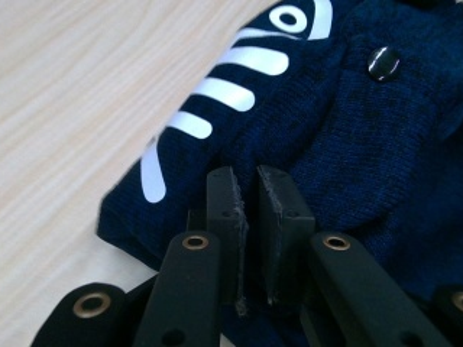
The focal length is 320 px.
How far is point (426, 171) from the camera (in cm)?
14.4
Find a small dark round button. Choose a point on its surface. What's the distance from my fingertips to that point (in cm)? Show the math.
Where the fingertips would meet: pixel (245, 194), depth ≈ 11.4 cm
Small dark round button: pixel (384, 61), depth ≈ 11.6 cm
Ahead = object depth - fingertip depth = 11.6 - 11.4 = 0.2 cm
Right of the fingertips ≈ 5.2 cm
Down from the fingertips ≈ -4.9 cm
Straight-line distance = sqrt(ahead^2 + right^2 + down^2) = sqrt(0.2^2 + 5.2^2 + (-4.9)^2) = 7.1 cm
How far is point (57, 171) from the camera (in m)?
0.180
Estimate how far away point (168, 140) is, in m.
0.114
